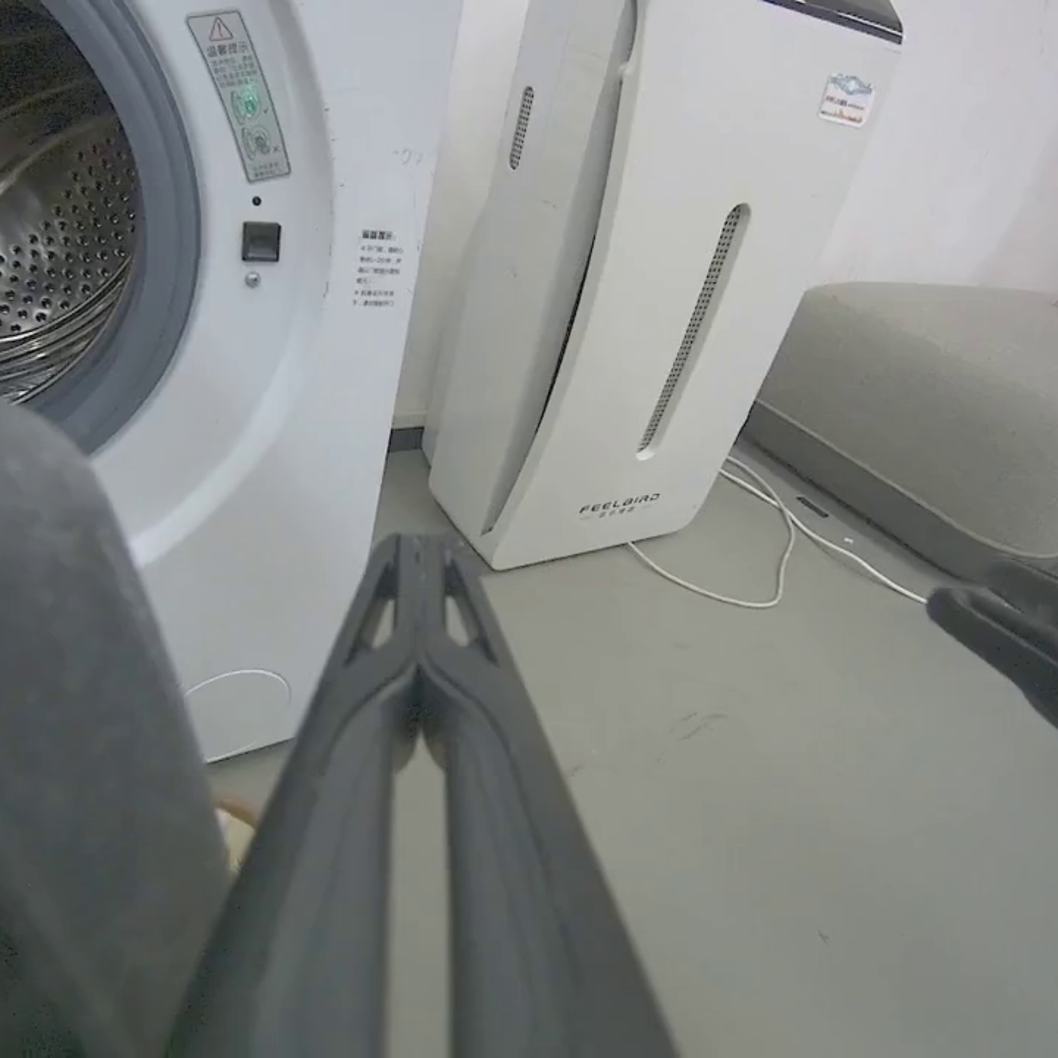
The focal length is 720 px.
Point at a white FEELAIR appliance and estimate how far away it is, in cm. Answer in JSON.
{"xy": [673, 159], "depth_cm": 67.1}
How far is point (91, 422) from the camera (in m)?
0.43
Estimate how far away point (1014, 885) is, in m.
0.72
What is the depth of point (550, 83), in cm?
72.9
